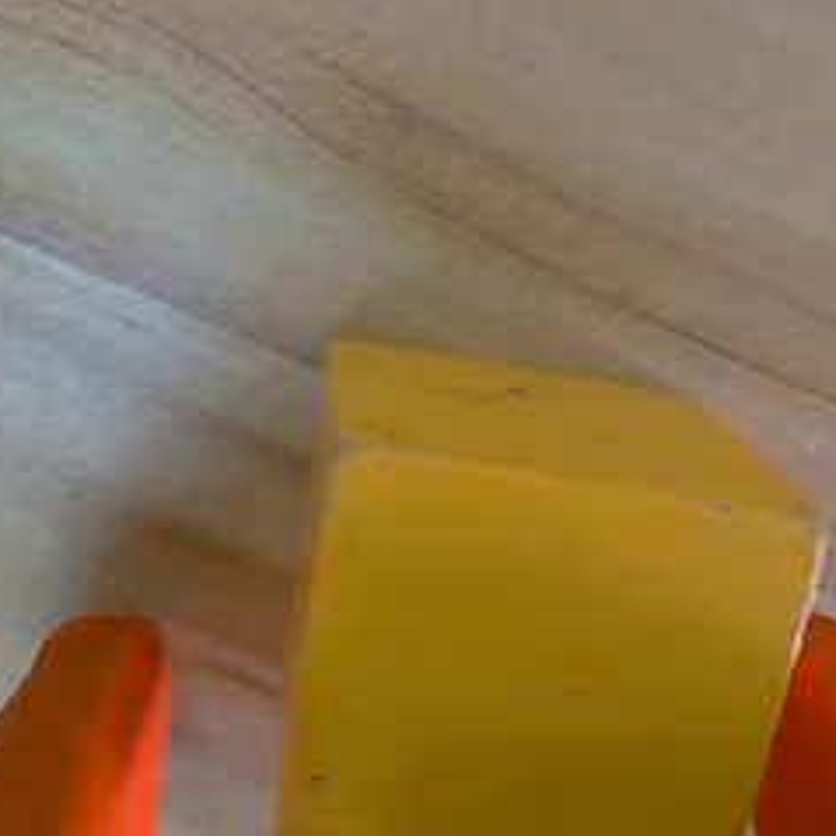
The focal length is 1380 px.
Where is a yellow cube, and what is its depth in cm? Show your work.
Position in the image: (533, 638)
Edges: (299, 608), (791, 671)
Size in the image = sqrt((791 - 299)^2 + (671 - 608)^2) = 496 px
True size ≈ 4.0 cm
Distance = focal length * true size / size in the image = 1380 * 4.0 / 496 = 11.1 cm
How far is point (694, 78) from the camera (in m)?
0.13
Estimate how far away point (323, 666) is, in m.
0.11
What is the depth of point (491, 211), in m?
0.14
